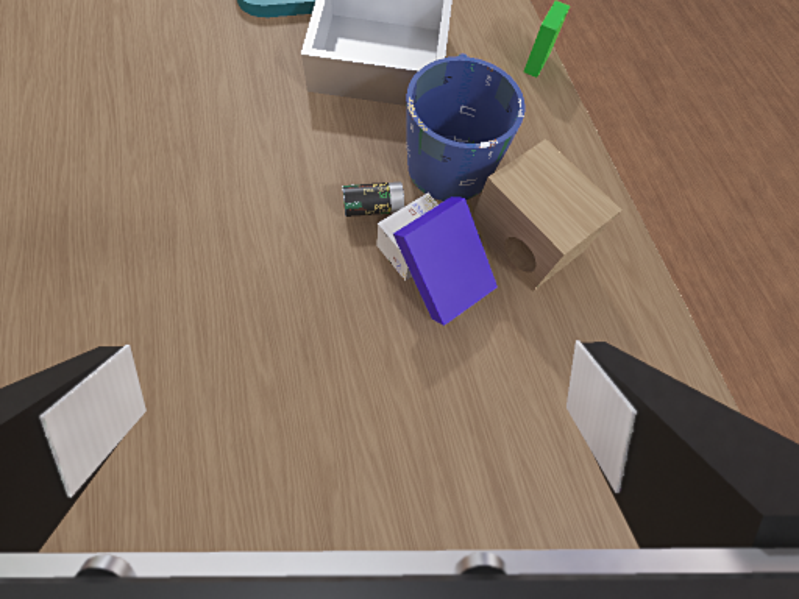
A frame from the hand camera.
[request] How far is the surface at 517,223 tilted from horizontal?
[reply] 90°.
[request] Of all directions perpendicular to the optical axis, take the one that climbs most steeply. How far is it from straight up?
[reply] 68°.
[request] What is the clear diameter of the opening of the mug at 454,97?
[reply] 0.08 m.
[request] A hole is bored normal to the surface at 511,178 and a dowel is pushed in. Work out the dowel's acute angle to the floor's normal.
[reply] 0°.
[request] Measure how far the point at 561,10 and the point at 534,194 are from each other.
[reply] 0.22 m.
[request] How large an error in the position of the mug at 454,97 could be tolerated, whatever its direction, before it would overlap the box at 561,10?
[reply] 0.09 m.
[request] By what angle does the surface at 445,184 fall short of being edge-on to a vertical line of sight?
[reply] 6°.
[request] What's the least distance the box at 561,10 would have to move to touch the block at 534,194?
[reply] 0.14 m.
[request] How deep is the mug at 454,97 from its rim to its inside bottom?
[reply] 0.08 m.
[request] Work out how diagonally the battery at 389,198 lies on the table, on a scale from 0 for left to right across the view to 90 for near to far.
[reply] 7°.
